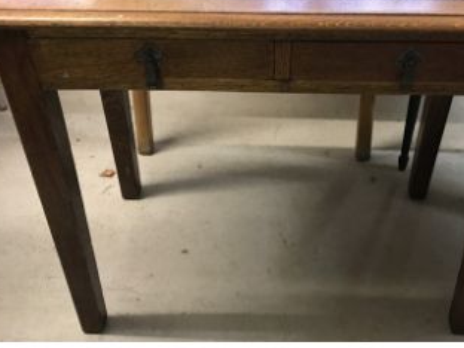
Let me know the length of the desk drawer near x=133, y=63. 0.40 m.
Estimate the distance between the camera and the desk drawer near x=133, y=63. 1.35 m.
